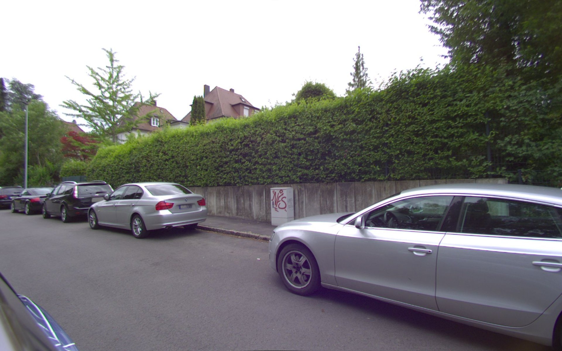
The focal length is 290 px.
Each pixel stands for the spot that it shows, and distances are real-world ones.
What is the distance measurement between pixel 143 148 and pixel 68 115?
18.6 m

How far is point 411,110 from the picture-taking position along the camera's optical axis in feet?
24.8

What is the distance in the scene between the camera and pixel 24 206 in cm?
1447

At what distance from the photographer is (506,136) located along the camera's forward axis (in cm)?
596

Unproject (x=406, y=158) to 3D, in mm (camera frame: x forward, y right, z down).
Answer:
(6488, 2876, -335)

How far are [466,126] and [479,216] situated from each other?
9.25 feet

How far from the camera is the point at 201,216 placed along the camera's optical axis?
7949 millimetres

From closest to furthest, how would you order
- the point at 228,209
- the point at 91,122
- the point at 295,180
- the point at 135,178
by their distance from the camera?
the point at 295,180 → the point at 228,209 → the point at 135,178 → the point at 91,122

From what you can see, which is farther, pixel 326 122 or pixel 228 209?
pixel 228 209

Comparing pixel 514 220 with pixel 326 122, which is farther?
pixel 326 122

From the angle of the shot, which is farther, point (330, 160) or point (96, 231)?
point (96, 231)

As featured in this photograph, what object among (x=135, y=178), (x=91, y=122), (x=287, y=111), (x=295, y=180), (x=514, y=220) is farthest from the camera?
(x=91, y=122)

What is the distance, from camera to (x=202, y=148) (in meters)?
11.4

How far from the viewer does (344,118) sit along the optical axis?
759 cm

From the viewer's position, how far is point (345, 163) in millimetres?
7398

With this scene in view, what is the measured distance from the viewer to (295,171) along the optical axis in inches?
334

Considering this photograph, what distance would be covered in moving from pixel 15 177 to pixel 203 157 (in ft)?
96.6

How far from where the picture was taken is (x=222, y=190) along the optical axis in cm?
1043

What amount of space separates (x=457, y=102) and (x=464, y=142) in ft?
2.68

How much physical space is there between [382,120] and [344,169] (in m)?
1.82

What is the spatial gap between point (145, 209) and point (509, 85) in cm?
821

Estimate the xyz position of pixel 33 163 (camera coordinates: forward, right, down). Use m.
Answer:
(29.34, -24.43, -1.11)

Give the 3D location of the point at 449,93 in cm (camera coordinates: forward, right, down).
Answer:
(607, 360, -164)
